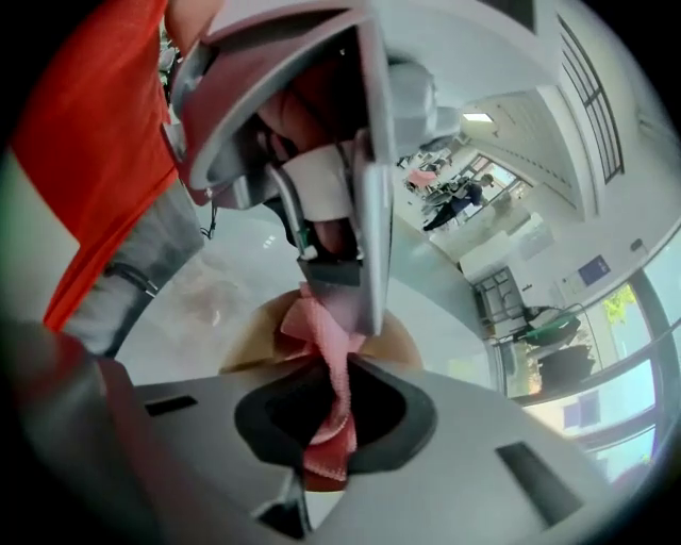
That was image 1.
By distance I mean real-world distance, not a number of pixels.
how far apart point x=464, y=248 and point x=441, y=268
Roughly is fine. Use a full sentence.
The actual distance between point x=464, y=248 and point x=441, y=268 is close to 120 cm.
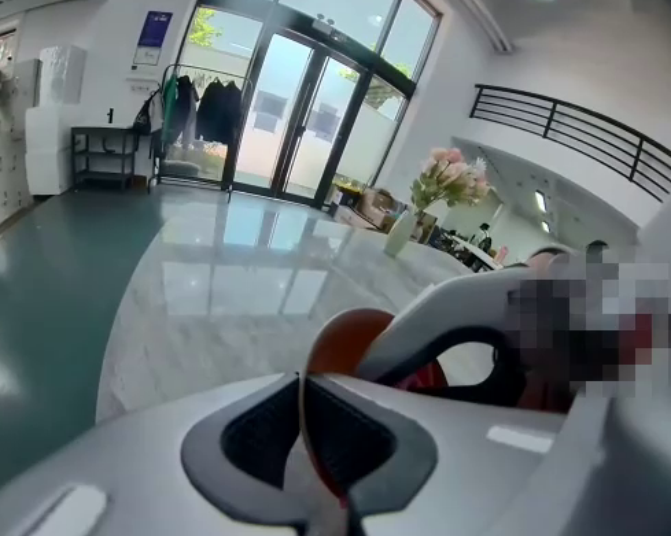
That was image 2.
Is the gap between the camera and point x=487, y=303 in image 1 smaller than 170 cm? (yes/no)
no
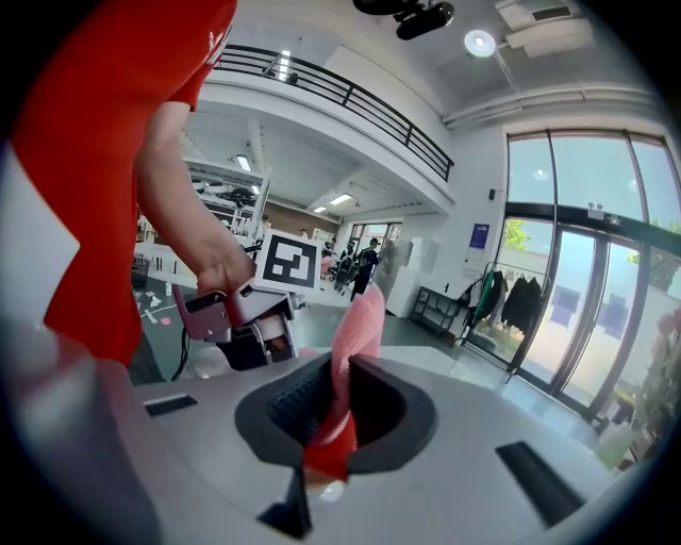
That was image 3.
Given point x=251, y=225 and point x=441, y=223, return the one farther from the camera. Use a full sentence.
Of point x=251, y=225 and point x=441, y=223, the one sitting further away is point x=441, y=223.
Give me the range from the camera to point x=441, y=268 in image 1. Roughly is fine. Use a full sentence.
The range from the camera to point x=441, y=268 in image 1 is 222 cm.
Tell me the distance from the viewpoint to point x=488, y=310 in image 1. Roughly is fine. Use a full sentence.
The range from the camera to point x=488, y=310 in image 1 is 197 cm.
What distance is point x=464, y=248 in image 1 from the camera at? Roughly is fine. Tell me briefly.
Point x=464, y=248 in image 1 is at a depth of 277 cm.
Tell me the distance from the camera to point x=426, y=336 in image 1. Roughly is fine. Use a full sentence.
Point x=426, y=336 in image 1 lies at roughly 23 cm from the camera.
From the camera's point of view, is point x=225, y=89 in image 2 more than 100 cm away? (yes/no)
yes
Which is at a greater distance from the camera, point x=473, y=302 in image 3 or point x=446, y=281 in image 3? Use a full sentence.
Comparing how far point x=473, y=302 in image 3 and point x=446, y=281 in image 3 are from the camera, the farther is point x=446, y=281 in image 3.
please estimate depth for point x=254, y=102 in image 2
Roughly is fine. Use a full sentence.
From where the picture was taken, point x=254, y=102 in image 2 is about 219 cm away.
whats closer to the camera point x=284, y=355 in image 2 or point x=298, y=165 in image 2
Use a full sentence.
Weighing point x=284, y=355 in image 2 against point x=298, y=165 in image 2 for camera distance, the nearer is point x=284, y=355 in image 2.
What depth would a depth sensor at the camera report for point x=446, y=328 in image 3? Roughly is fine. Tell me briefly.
The depth of point x=446, y=328 in image 3 is 243 cm.
